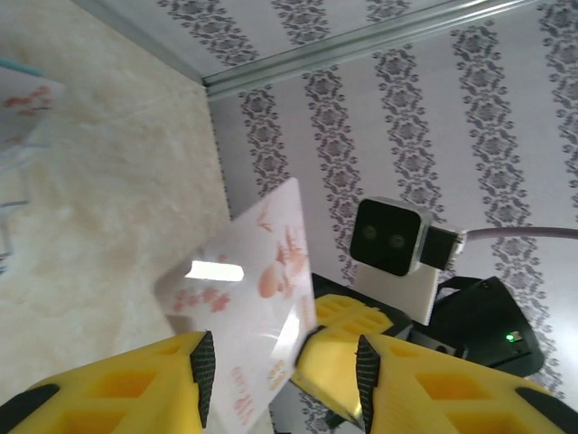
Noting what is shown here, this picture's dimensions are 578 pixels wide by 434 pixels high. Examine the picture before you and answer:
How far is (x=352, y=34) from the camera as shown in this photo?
62.7cm

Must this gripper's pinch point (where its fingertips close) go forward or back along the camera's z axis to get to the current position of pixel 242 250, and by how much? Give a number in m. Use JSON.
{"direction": "forward", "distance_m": 0.023}

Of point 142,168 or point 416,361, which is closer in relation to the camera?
point 416,361

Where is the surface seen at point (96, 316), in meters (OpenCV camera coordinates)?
(-0.164, 0.085, 0.310)

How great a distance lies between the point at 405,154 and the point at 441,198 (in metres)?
0.103

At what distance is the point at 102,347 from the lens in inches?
12.21

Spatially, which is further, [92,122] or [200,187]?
[200,187]

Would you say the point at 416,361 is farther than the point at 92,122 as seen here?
No

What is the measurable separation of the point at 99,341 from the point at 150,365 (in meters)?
0.284

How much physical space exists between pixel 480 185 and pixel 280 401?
0.566 m

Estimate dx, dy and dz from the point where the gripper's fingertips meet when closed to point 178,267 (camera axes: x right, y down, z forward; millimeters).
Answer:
(-31, -21, 7)

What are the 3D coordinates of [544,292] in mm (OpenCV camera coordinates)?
(443, 123, 595)

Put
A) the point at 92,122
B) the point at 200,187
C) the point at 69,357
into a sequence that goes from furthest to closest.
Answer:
the point at 200,187 → the point at 92,122 → the point at 69,357

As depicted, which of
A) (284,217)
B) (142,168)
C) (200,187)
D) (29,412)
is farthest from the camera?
(200,187)

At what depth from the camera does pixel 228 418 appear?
12.3 cm

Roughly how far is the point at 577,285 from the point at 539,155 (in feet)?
0.732

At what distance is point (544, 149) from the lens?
0.589 metres

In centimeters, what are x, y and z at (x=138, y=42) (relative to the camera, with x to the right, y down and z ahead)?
(-18.7, -22.9, 45.6)

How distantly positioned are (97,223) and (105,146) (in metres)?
0.084

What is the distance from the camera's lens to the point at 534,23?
0.582 m

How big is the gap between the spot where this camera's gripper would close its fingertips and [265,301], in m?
0.035

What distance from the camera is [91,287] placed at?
0.311 m

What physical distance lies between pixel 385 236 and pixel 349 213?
0.464 metres

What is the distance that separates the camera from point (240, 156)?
2.371ft

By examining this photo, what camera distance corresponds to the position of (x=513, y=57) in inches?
23.31

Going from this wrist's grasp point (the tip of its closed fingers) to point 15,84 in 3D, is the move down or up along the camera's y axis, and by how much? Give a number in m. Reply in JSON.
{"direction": "up", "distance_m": 0.093}

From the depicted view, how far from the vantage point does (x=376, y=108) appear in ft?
2.150
